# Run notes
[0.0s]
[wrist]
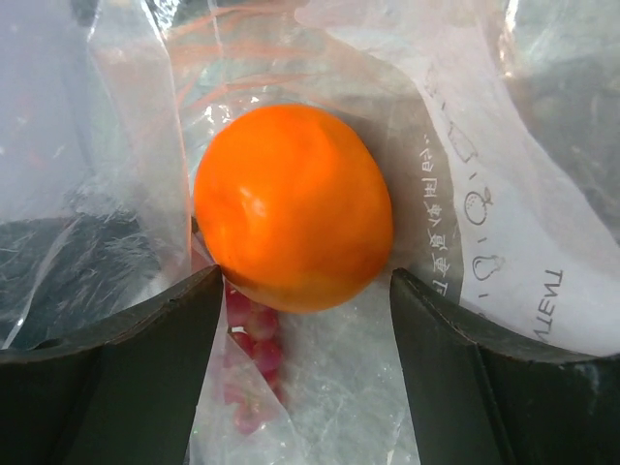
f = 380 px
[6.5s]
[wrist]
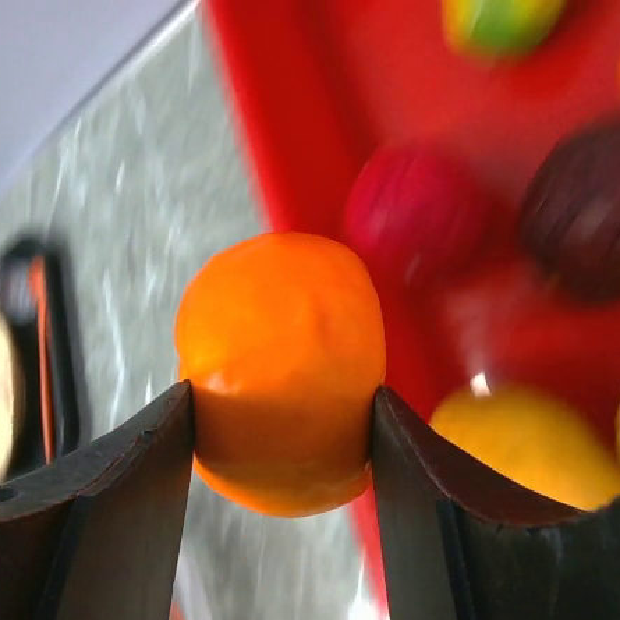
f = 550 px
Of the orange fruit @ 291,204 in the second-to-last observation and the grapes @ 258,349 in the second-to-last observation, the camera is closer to the orange fruit.
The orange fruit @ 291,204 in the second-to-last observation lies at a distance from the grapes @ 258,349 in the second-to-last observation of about 131mm.
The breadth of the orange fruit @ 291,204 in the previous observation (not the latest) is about 70mm.
